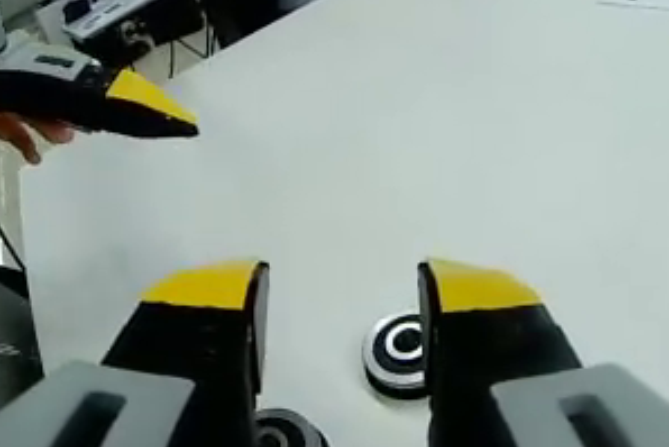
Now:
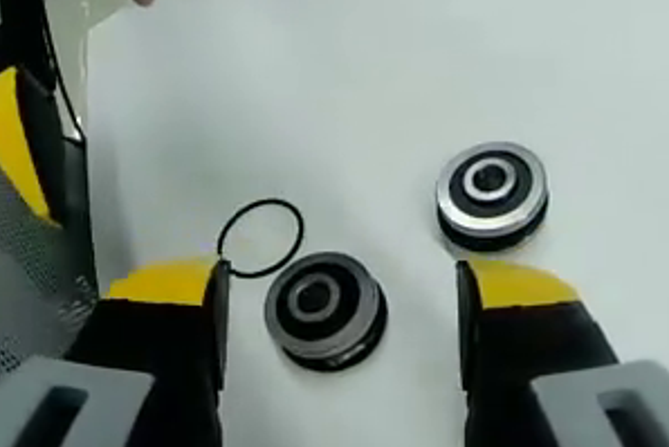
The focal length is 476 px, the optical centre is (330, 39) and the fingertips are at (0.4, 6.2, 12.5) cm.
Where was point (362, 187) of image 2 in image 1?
[299, 345]
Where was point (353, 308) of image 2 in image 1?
out of view
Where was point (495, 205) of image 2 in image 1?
[413, 363]
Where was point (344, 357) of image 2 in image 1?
out of view
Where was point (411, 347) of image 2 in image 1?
out of view
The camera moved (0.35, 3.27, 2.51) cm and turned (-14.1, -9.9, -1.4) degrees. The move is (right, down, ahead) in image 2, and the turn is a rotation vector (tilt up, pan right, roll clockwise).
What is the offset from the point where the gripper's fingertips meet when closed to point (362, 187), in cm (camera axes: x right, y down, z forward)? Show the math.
Match in image 1: (299, 345)
Lens distortion: too large to triangulate
Estimated depth ≈ 20.6 cm
Right of the camera ≈ 1.4 cm
Down from the camera ≈ 6.6 cm
Offset = (right, down, depth) − fingertips = (1.4, 6.6, 20.6) − (0.4, 6.2, 12.5) = (1.0, 0.4, 8.1) cm
Between the fingers? no
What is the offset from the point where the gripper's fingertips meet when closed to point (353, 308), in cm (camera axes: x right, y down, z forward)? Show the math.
Match in image 1: out of view, so can't triangulate
Estimated depth ≈ 13.8 cm
Right of the camera ≈ 0.8 cm
Down from the camera ≈ 8.8 cm
Offset = (right, down, depth) − fingertips = (0.8, 8.8, 13.8) − (0.4, 6.2, 12.5) = (0.4, 2.6, 1.3) cm
Between the fingers? no
